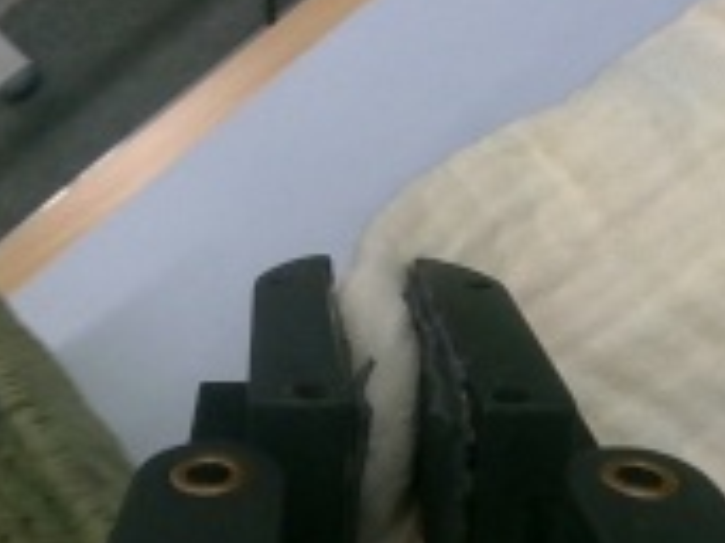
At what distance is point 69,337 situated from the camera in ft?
1.12

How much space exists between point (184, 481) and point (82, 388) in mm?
267

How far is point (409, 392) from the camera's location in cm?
9.9

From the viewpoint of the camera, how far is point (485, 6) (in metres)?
0.39

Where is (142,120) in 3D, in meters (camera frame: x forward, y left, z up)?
(1.356, 0.324, 0.217)

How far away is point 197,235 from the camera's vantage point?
14.04 inches

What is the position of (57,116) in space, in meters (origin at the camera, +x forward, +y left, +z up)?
(1.389, 0.462, 0.231)

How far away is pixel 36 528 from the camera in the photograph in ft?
0.97

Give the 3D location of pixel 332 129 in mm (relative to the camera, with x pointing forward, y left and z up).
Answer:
(373, 13, 55)

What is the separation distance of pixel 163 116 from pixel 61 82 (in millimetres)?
1112

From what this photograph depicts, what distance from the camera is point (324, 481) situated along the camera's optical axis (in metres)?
0.08

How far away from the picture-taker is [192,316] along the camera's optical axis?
33.7cm

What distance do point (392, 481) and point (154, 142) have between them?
32.5cm

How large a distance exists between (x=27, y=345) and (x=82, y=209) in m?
0.13

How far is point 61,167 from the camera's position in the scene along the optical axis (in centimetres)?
133.3

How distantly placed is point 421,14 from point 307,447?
33.9 cm

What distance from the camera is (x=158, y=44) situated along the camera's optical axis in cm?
143.9
